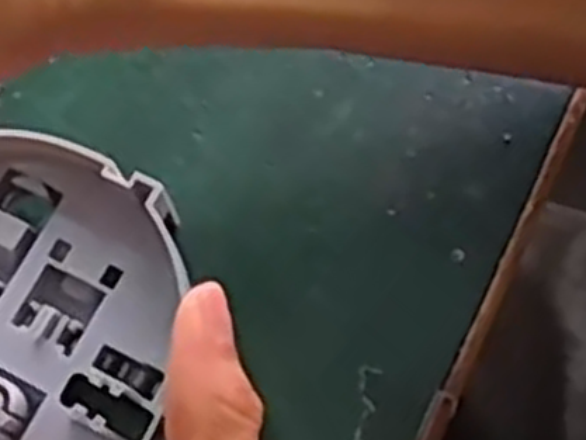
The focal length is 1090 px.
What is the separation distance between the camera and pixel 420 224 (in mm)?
300

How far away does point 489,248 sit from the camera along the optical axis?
0.969 ft

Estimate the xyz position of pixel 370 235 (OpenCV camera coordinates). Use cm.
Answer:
(2.1, 0.4, 30.0)

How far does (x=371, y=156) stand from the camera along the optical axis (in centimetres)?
30.7

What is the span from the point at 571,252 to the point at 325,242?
0.947 ft

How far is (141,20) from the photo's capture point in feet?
0.64

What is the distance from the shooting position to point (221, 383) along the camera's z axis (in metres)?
0.25

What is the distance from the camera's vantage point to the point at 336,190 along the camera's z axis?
303 millimetres

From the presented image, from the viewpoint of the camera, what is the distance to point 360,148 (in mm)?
308

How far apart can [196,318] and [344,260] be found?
0.189 feet

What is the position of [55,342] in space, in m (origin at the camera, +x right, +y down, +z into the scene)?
(-0.059, 0.030, 0.276)

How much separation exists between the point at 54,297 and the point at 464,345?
0.349 feet

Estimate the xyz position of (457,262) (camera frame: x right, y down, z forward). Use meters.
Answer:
(0.044, 0.011, 0.295)

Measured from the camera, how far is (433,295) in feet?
0.96

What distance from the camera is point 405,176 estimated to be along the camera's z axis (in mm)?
305

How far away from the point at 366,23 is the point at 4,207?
4.86 inches
